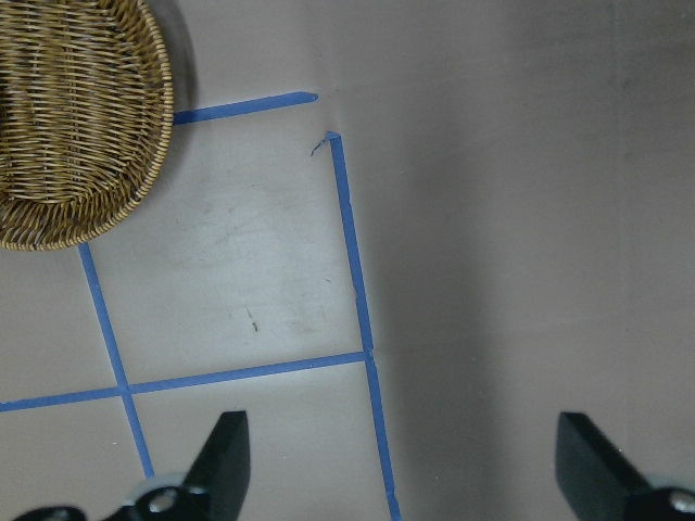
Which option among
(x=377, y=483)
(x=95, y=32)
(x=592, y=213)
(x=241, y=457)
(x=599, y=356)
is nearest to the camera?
(x=241, y=457)

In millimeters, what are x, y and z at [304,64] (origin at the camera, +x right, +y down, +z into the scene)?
(-42, -158, 409)

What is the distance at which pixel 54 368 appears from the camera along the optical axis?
0.483 m

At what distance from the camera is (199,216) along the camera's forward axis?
44.3cm

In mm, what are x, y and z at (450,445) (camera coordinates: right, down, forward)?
(93, 186, 507)

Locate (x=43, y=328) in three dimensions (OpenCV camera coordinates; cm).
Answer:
(-29.3, 6.4, 47.2)

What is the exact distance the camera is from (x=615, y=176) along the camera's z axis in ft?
1.422

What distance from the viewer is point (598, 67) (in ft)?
1.343

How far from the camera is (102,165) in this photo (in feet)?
1.395

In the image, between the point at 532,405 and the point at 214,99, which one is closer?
the point at 214,99

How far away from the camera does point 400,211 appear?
1.451 feet

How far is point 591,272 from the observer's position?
45.7 cm

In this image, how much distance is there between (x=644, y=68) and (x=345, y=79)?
0.243 metres

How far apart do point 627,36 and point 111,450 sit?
603mm

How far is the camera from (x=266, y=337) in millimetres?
475

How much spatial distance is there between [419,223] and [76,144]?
0.974 feet

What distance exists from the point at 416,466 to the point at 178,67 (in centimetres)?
43.1

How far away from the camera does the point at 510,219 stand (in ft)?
1.457

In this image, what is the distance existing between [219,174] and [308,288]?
4.98 inches

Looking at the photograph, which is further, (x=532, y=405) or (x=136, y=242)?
(x=532, y=405)

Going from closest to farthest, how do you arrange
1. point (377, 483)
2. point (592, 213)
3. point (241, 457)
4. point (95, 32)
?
point (241, 457) < point (95, 32) < point (592, 213) < point (377, 483)

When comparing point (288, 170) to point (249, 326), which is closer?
point (288, 170)

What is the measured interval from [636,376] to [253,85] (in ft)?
1.450
